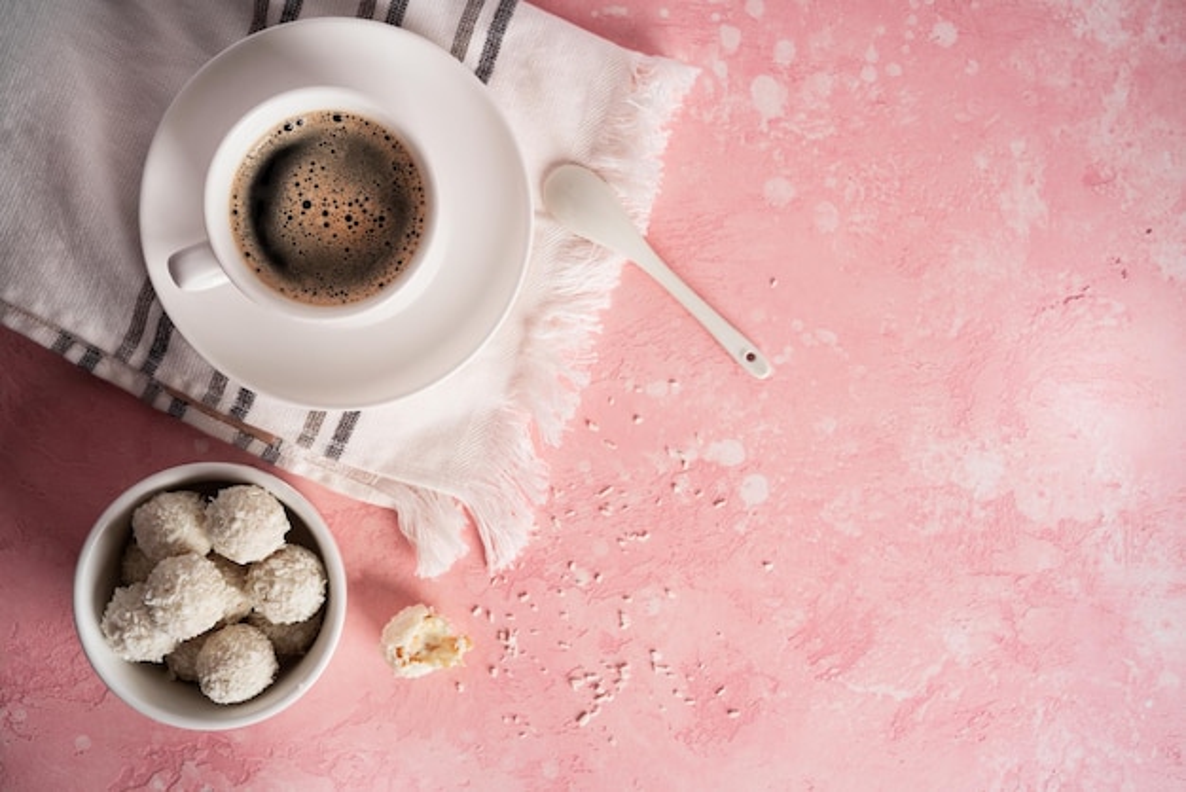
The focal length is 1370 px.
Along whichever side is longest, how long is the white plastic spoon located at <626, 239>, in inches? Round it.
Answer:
5 inches
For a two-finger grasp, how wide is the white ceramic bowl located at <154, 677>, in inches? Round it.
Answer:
4 inches
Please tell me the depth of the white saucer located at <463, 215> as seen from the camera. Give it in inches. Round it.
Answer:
21 inches
